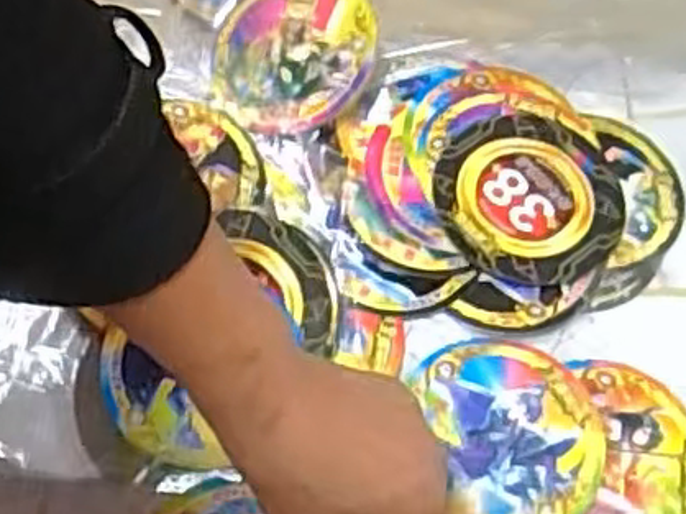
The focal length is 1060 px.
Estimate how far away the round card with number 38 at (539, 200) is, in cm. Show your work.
Edge pixels: (433, 196), (622, 196)
True size ~ 9.8 cm
Size in pixels = 622 - 433 = 189 px
Depth = focal length * true size / size in pixels = 1060 * 9.8 / 189 = 55.0 cm
